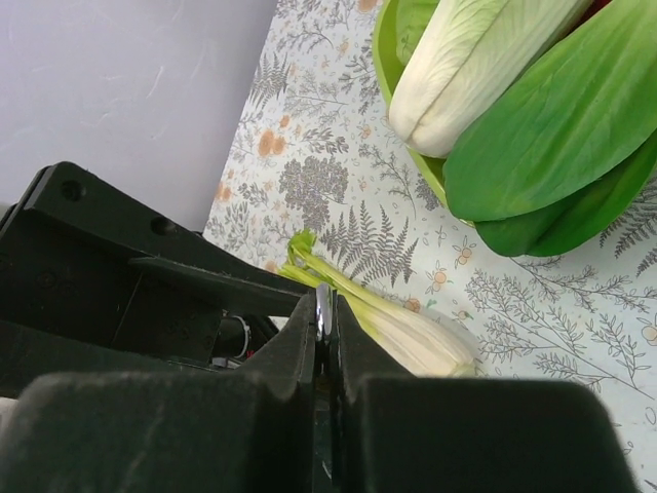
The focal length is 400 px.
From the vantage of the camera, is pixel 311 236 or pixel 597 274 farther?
pixel 311 236

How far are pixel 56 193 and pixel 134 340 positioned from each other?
6.7 centimetres

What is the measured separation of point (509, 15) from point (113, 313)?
0.254m

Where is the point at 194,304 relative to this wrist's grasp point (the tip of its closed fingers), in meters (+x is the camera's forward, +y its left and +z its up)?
(0.045, 0.063, -0.007)

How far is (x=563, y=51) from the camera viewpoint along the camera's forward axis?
0.676 ft

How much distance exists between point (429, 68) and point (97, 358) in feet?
0.812

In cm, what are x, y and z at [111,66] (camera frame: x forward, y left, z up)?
(64.0, 34.9, 29.6)

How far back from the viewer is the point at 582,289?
0.999ft

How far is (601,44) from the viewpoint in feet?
0.619

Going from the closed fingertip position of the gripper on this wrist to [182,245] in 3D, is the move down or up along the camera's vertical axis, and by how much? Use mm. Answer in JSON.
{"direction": "up", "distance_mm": 21}

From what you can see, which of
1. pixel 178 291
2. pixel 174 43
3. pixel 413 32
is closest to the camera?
pixel 178 291

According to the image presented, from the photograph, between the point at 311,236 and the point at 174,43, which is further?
the point at 174,43

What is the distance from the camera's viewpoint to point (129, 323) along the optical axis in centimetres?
17.0

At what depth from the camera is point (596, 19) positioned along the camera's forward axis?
0.195 meters

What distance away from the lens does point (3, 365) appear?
123 millimetres

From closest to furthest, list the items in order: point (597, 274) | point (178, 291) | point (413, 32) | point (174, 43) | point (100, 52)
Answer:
1. point (178, 291)
2. point (597, 274)
3. point (413, 32)
4. point (100, 52)
5. point (174, 43)

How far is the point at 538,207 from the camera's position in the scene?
0.682 ft

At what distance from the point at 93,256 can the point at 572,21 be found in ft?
0.905

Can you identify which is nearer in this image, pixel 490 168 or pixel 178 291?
pixel 178 291

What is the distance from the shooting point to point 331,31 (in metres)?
0.571

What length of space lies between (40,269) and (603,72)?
9.94 inches

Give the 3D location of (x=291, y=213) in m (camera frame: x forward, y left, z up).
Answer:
(0.593, 0.056, 0.056)

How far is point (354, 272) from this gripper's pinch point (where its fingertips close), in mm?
338

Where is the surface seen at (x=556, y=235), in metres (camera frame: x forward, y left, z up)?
(0.232, -0.132, 0.009)

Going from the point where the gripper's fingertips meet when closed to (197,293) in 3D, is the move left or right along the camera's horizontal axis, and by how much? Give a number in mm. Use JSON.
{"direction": "left", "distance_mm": 58}

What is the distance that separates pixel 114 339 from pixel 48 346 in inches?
1.39

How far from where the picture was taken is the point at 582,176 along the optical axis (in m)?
0.194
